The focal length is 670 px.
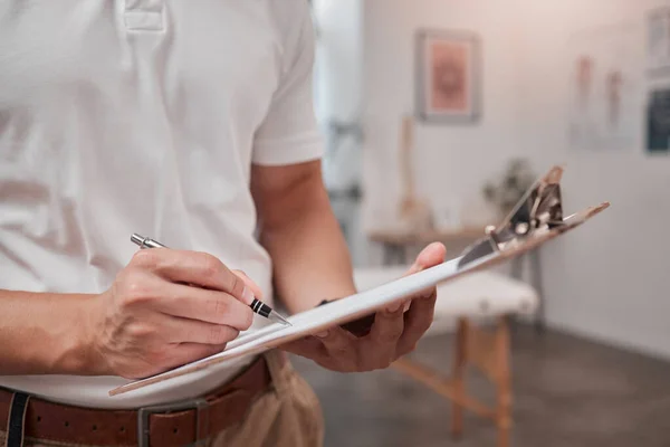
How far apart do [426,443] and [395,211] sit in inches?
78.9

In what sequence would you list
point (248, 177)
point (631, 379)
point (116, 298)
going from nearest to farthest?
1. point (116, 298)
2. point (248, 177)
3. point (631, 379)

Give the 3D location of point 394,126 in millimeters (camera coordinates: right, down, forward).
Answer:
(397, -642, 4480)

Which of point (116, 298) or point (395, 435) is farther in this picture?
point (395, 435)

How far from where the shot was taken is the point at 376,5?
4348 mm

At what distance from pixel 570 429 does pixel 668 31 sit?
2304 millimetres

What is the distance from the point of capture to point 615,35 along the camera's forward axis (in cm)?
411

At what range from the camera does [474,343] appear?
260cm

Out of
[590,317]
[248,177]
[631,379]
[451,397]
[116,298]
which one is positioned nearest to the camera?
[116,298]

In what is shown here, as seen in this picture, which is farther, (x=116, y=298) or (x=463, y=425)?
(x=463, y=425)

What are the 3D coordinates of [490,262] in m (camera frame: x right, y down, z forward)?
(0.10, 0.02, 0.42)

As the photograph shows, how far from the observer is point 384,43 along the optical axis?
4.39 meters

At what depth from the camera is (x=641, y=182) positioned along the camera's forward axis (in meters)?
3.98

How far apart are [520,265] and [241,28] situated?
14.3 feet

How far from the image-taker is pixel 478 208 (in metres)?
4.70

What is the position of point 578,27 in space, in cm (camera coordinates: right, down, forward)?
(159, -128, 439)

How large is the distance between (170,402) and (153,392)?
0.9 inches

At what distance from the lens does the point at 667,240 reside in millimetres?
3830

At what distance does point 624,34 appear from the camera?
4.05 m

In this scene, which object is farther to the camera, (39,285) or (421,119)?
(421,119)

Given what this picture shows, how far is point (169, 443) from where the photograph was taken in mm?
665

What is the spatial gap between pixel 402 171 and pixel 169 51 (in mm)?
3870

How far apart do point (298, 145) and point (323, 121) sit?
12.9 ft
